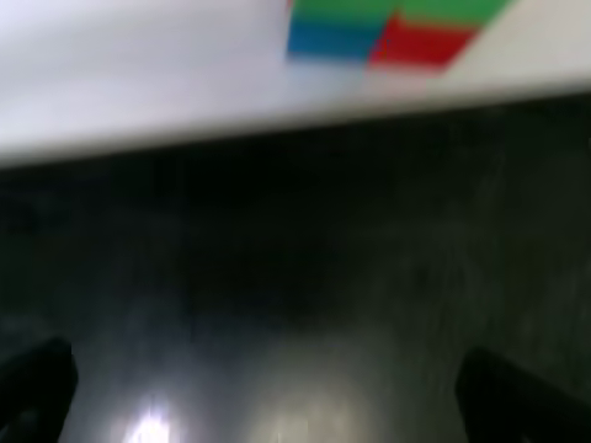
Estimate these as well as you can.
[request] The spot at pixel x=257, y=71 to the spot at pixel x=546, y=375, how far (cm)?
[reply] Approximately 20.6 centimeters
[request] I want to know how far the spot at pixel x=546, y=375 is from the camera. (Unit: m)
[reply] Approximately 0.212 meters
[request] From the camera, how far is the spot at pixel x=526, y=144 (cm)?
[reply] Approximately 22.8 centimeters
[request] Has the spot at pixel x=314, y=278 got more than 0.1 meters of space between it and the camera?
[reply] Yep
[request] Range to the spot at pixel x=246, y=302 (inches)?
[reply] Approximately 8.0 inches
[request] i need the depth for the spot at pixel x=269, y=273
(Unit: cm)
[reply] Approximately 20.6 centimeters
